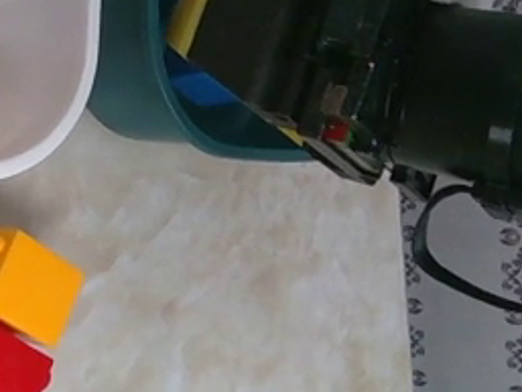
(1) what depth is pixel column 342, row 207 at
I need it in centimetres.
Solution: Roughly 53.3 centimetres from the viewpoint.
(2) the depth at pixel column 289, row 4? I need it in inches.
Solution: Maybe 10.7 inches.
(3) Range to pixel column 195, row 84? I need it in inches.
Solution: It's 14.7 inches away.
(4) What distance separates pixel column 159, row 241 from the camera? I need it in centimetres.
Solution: Maybe 39.2 centimetres.
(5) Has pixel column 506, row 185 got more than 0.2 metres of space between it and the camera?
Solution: yes
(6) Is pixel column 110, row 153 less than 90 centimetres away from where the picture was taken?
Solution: yes
